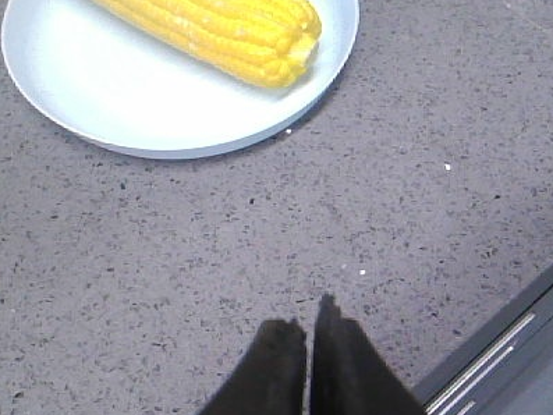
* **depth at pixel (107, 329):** 29.0 cm
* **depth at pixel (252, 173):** 33.0 cm
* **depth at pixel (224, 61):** 33.4 cm
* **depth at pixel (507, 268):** 29.8 cm
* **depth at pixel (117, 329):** 29.0 cm
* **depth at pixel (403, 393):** 9.3 cm
